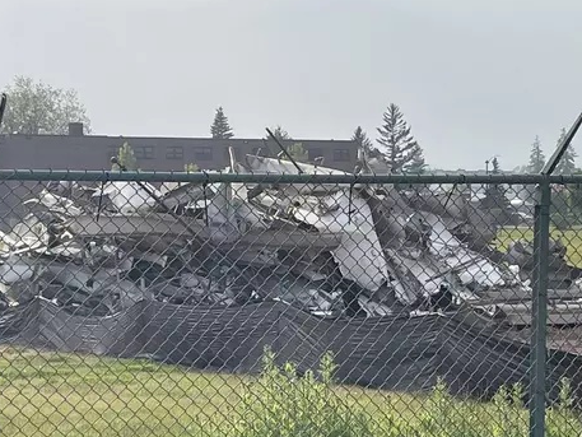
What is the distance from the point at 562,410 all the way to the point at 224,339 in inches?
209

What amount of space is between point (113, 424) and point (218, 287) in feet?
16.0

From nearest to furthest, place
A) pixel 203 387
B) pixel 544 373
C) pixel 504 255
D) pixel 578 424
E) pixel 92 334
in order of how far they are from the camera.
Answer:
pixel 544 373 → pixel 578 424 → pixel 203 387 → pixel 92 334 → pixel 504 255

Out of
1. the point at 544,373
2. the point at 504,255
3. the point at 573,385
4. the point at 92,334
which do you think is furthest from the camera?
the point at 504,255

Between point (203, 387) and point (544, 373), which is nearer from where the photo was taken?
point (544, 373)

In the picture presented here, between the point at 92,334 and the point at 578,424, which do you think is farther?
the point at 92,334

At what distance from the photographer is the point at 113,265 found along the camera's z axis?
12.1 m

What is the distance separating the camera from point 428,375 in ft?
26.7

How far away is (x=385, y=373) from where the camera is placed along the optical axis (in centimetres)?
837

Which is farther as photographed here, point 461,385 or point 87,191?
point 87,191

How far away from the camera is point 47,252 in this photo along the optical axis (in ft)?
40.0

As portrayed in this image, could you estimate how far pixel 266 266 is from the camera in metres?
11.3

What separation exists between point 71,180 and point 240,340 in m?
6.08

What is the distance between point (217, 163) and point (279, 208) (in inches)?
1834

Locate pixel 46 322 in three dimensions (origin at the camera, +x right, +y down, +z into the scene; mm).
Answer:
(-3243, 1384, 10730)

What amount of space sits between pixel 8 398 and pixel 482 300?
5.38 m

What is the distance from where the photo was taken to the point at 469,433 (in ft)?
13.6

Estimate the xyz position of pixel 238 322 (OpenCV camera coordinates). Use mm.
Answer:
(-581, 1163, 9080)

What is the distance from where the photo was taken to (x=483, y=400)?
7.60 m

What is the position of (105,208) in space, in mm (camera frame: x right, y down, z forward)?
(-2773, -152, 12160)

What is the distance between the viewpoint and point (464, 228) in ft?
42.4

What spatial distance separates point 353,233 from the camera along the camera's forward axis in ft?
35.4

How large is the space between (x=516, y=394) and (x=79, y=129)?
57.4 metres
